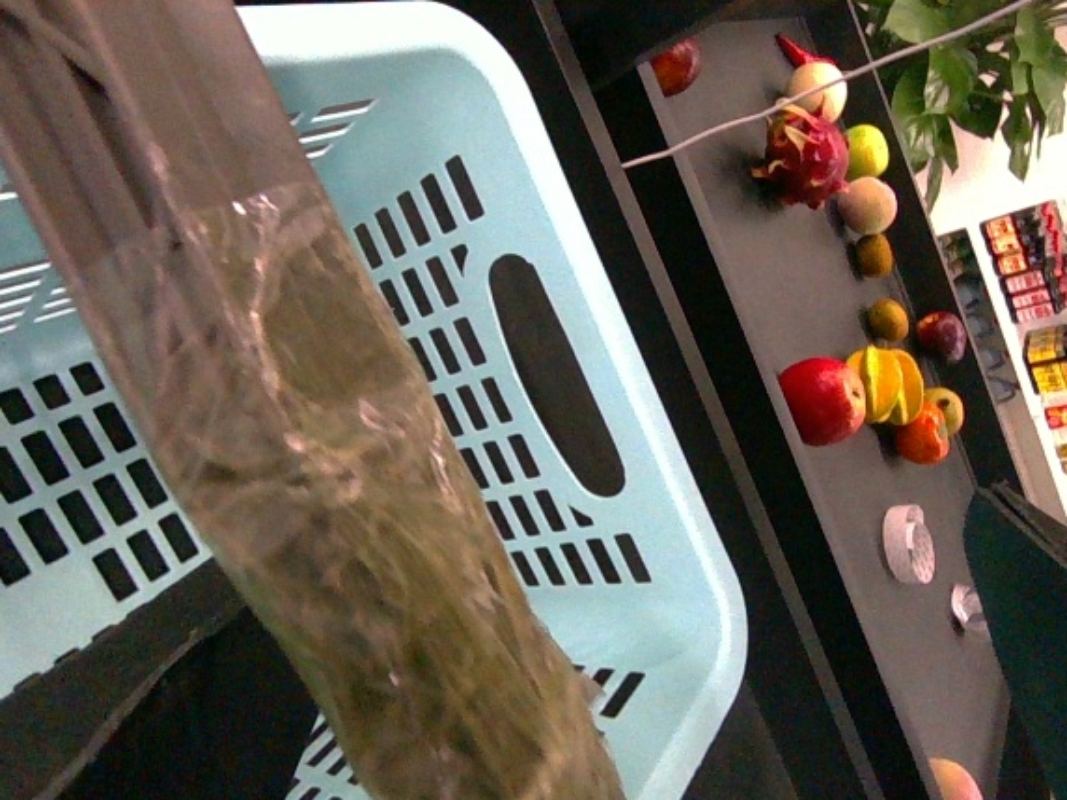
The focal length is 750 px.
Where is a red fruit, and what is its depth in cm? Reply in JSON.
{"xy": [806, 157], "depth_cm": 87.4}
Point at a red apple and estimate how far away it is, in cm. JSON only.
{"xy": [823, 388], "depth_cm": 79.6}
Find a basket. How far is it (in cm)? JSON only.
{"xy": [413, 109], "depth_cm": 27.7}
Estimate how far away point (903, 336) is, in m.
1.115
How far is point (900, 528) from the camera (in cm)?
99.2
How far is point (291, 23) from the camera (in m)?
0.208
